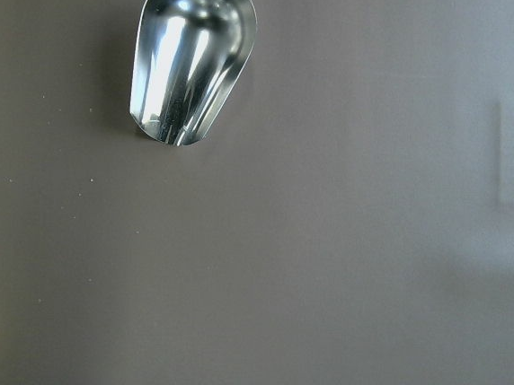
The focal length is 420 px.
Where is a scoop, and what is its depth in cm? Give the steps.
Location: (191, 56)
Endpoints: (136, 40), (249, 56)
Size in pixels = sqrt((249 - 136)^2 + (56 - 40)^2) = 114 px
True size ≈ 9.7 cm
Distance = focal length * true size / size in pixels = 420 * 9.7 / 114 = 35.7 cm
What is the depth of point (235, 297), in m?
0.36
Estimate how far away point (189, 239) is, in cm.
36.7
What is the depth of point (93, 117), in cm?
37.3
